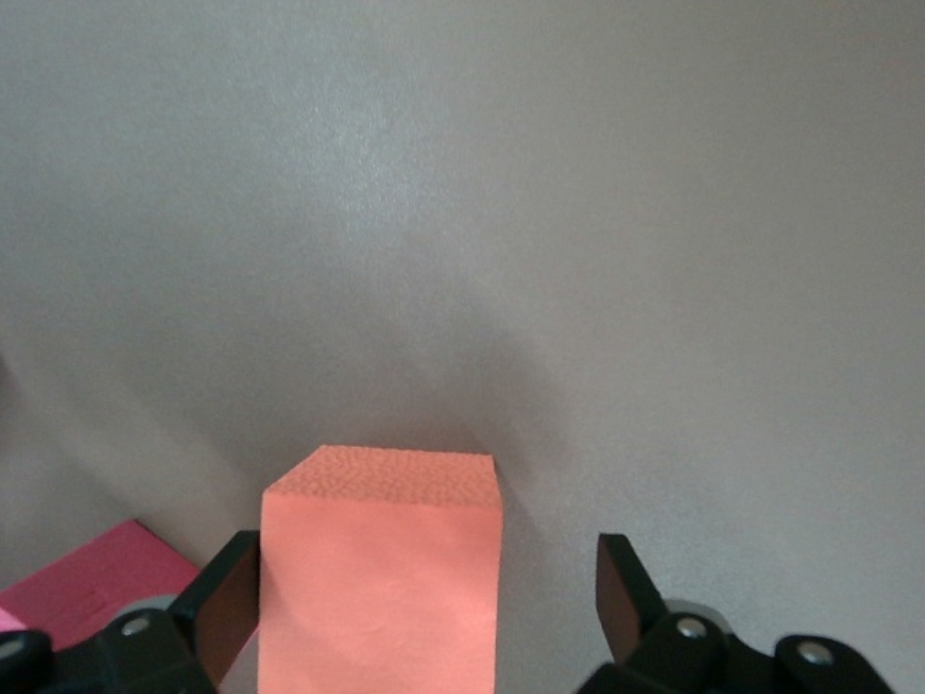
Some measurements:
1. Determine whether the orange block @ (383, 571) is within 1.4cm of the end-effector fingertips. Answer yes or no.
no
